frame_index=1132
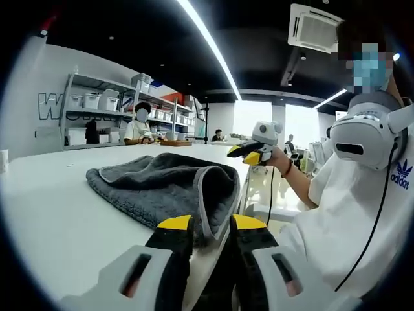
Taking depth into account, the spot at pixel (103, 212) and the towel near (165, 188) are 13 cm apart.
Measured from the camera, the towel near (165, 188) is 25 cm away.
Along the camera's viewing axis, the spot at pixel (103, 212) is 15 cm out.
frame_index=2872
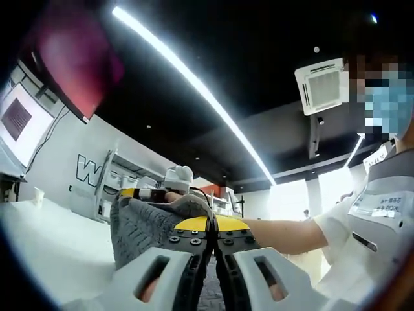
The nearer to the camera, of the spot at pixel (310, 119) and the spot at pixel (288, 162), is the spot at pixel (310, 119).
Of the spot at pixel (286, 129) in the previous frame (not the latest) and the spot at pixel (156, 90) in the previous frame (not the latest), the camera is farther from the spot at pixel (286, 129) in the previous frame (not the latest).
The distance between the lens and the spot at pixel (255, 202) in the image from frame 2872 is 544 cm.
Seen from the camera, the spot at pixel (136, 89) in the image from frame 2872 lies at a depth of 222 cm.
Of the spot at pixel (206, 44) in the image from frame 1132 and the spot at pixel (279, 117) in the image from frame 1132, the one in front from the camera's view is the spot at pixel (206, 44) in the image from frame 1132.
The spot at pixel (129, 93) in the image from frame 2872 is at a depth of 228 cm.
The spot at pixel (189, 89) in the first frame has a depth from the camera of 480 cm.
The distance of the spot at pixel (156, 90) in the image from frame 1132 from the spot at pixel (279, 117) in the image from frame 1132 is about 477 cm.
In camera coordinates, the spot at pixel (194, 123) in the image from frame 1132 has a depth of 500 cm.
